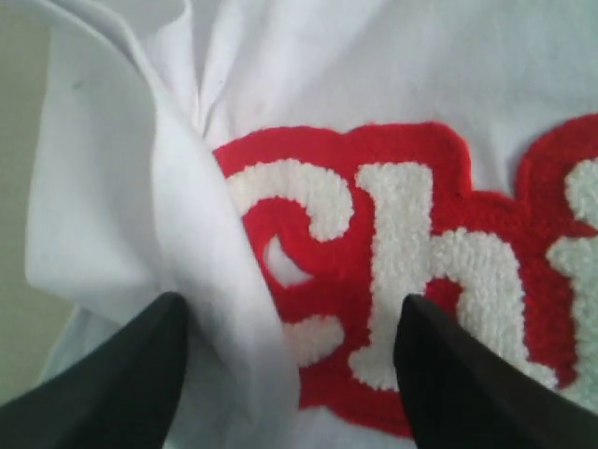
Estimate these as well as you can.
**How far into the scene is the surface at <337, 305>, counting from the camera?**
Roughly 135 mm.

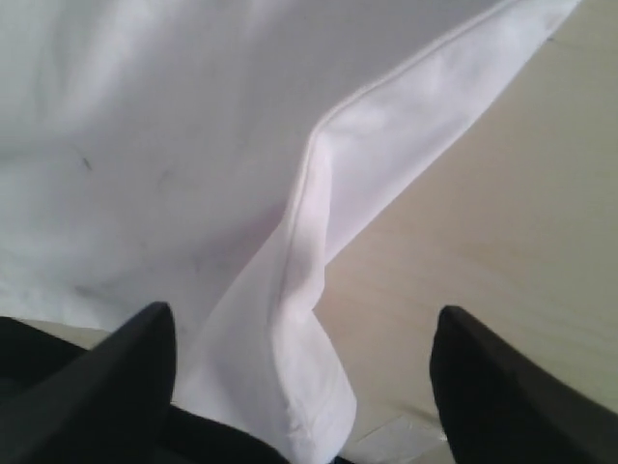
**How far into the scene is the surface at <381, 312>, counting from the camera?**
Roughly 192 mm.

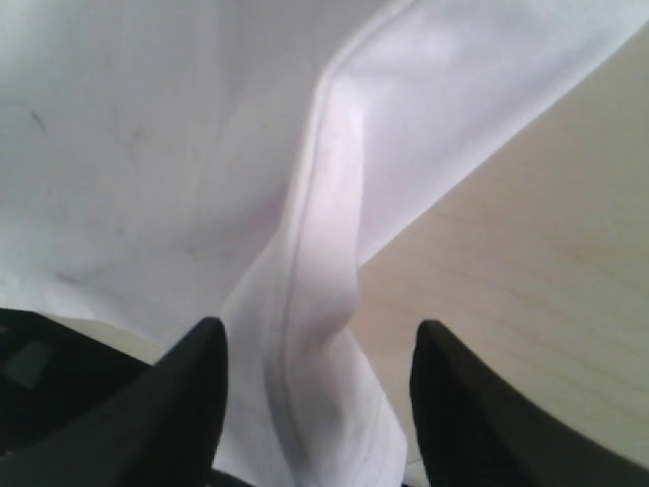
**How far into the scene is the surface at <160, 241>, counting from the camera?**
Roughly 176 mm.

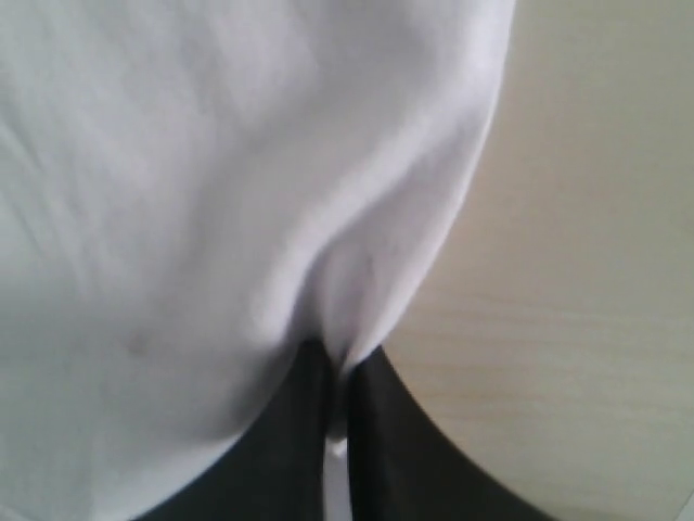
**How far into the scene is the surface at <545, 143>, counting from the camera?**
Roughly 94 mm.

